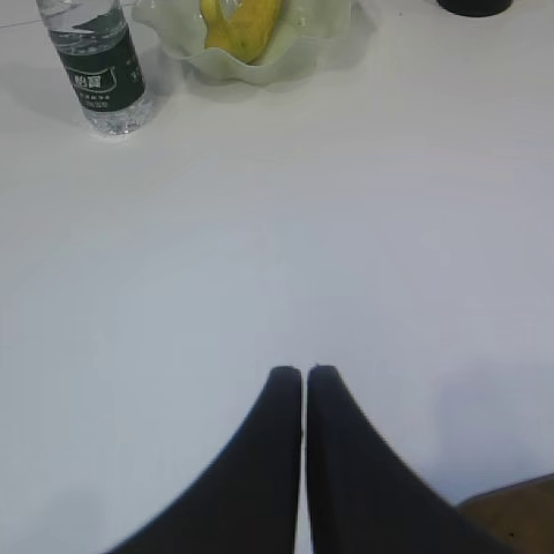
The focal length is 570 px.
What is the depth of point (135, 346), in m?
0.377
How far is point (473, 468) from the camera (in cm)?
31.9
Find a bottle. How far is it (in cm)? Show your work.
Pixel: (88, 29)
Edges: (66, 72), (133, 48)
Apparent span = √((133 − 66)² + (72 − 48)²) = 71 px
Real span ≈ 5.7 cm
Depth = focal length × real span ÷ apparent span = 570 × 5.7 ÷ 71 = 45.8 cm
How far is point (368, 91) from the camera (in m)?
0.520
